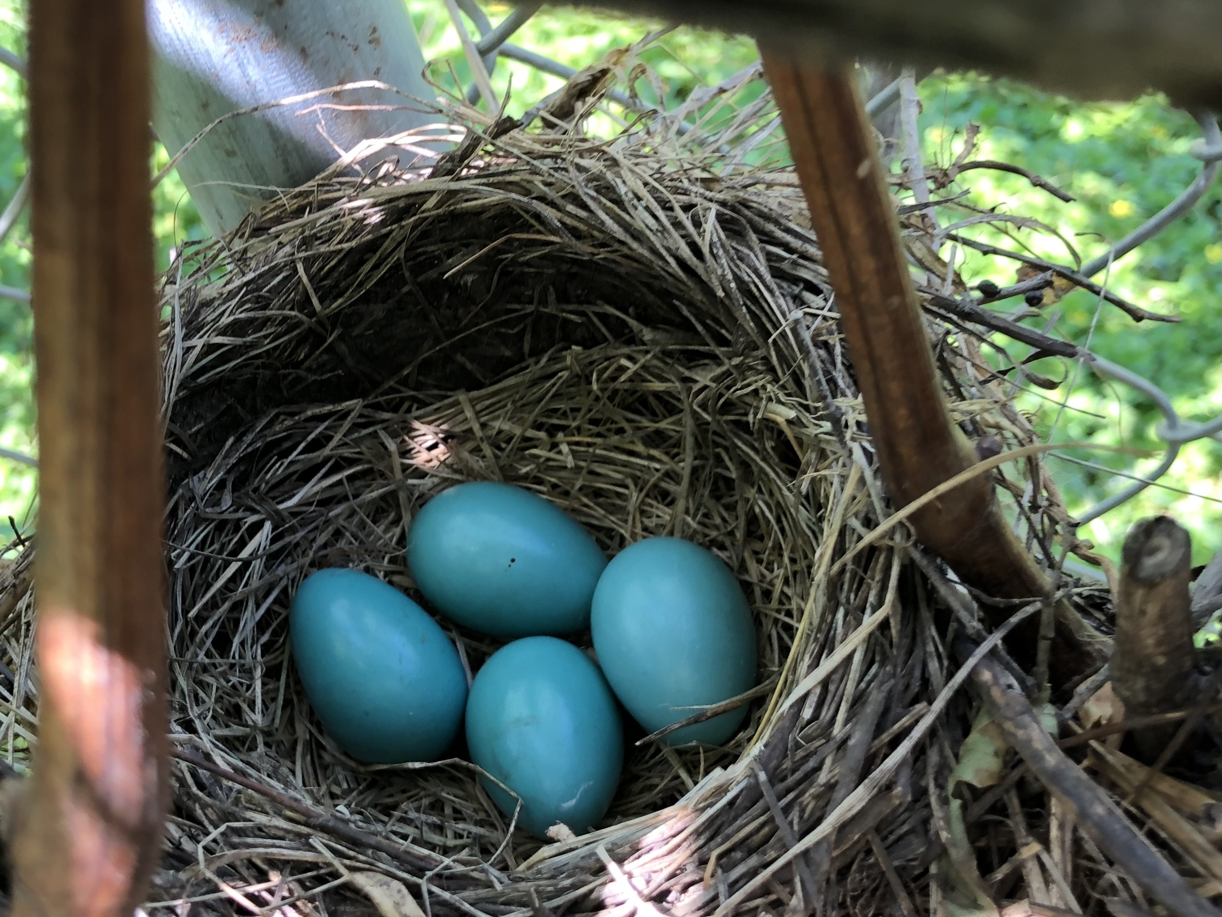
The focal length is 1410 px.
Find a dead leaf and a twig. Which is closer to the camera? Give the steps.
Dead leaf: pixel (981, 754), depth ≈ 17.1 cm
Twig: pixel (1065, 275), depth ≈ 20.4 cm
Comparison: 17.1 < 20.4
Closer to the camera: dead leaf
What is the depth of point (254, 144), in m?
0.239
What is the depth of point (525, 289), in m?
0.268
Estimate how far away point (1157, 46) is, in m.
0.091
